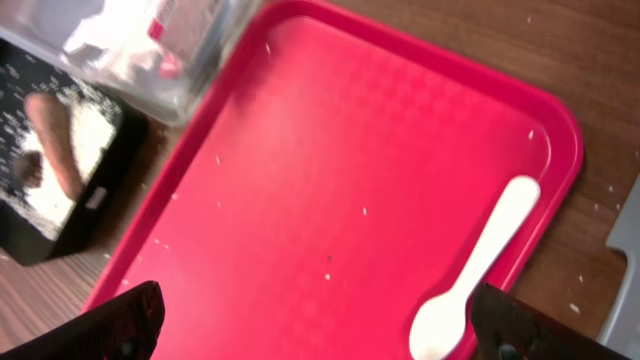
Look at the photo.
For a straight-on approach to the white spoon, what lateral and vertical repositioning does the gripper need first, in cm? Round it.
9 cm right, then 13 cm down
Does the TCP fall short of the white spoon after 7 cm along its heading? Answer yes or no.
yes
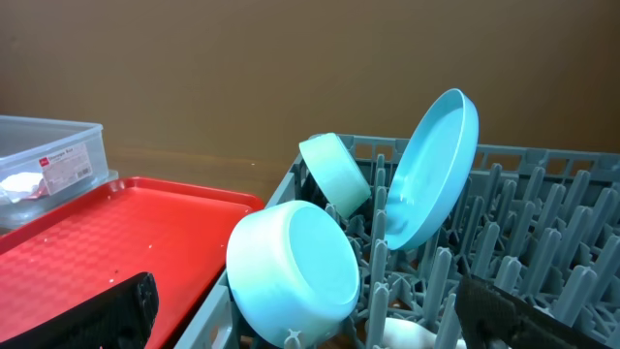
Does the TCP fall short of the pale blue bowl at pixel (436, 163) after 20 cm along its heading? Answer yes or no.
yes
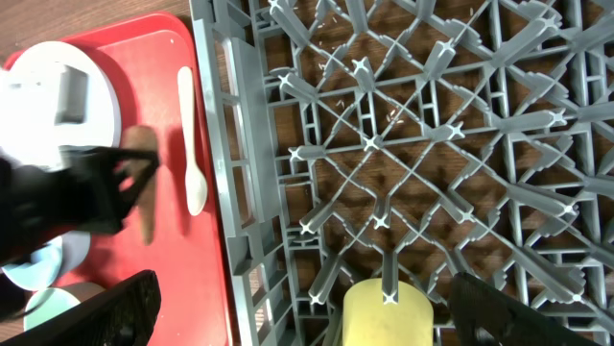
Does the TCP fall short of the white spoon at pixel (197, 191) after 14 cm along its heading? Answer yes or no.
yes
